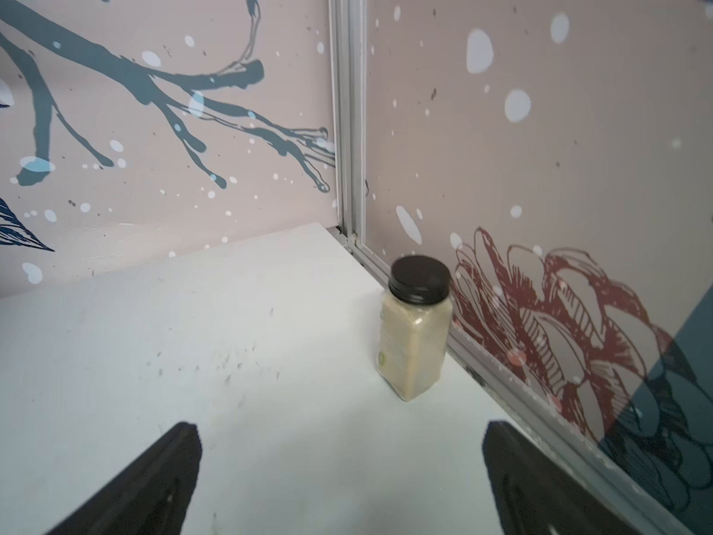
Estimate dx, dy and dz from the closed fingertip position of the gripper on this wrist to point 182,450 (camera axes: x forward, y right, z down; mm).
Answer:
(-11, -45, 0)

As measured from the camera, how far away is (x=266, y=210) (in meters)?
0.50

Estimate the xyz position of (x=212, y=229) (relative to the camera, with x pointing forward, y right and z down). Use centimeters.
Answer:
(47.2, -23.4, -5.8)

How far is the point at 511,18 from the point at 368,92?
0.730 feet

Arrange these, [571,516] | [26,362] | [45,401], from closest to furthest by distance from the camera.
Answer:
[571,516]
[45,401]
[26,362]

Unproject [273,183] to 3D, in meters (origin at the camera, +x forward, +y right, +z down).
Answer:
(0.490, -0.138, -0.130)

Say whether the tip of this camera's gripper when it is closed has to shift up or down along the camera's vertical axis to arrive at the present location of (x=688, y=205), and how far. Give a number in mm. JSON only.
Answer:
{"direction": "up", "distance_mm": 85}

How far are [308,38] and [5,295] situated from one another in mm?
519

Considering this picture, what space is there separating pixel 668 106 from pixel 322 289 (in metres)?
0.32

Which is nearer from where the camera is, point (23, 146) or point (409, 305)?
point (409, 305)

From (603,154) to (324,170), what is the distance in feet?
1.26

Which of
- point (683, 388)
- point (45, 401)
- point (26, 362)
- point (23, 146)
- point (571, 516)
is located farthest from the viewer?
point (23, 146)

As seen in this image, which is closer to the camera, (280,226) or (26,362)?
(26,362)

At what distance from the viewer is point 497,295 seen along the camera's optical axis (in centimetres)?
32.8

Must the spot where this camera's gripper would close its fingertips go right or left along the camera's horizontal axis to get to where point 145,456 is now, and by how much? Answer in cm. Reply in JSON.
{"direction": "left", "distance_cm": 4.9}

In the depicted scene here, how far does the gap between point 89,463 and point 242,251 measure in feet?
0.96

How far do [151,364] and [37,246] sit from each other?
0.29 metres

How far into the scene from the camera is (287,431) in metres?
0.22

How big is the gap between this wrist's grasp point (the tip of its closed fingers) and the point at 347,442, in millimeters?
143

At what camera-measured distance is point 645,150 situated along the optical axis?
0.20m

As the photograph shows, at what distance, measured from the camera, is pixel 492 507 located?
0.20 m

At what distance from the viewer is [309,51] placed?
43.0cm

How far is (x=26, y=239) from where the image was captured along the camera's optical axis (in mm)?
372

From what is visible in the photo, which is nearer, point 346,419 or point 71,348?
point 346,419

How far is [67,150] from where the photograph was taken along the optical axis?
35.9 centimetres

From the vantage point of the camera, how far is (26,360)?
0.27m

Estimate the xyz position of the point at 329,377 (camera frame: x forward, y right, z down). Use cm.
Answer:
(26.5, -2.5, 9.1)
